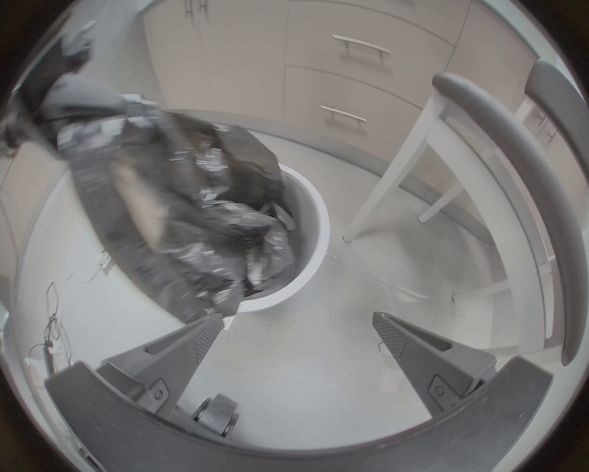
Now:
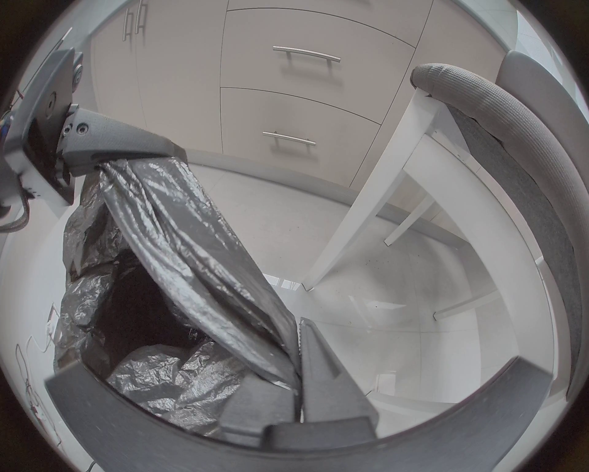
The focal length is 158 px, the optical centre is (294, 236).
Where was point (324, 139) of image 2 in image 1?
[374, 117]
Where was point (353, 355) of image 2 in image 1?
[375, 305]
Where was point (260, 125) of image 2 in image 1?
[319, 100]
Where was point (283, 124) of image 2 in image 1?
[339, 101]
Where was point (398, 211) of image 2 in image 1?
[436, 194]
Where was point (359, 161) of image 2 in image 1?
[403, 140]
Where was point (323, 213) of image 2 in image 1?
[366, 183]
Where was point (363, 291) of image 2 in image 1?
[392, 254]
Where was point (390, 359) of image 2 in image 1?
[406, 320]
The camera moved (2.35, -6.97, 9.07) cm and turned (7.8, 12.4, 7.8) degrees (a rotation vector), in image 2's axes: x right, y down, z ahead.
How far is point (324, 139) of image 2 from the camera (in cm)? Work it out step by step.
Same point in image 1: (374, 117)
Lens distortion: too large to triangulate
Depth by eye ≈ 40.2 cm
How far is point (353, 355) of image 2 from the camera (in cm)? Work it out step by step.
Same point in image 1: (375, 305)
Lens distortion: too large to triangulate
Depth by eye ≈ 31.9 cm
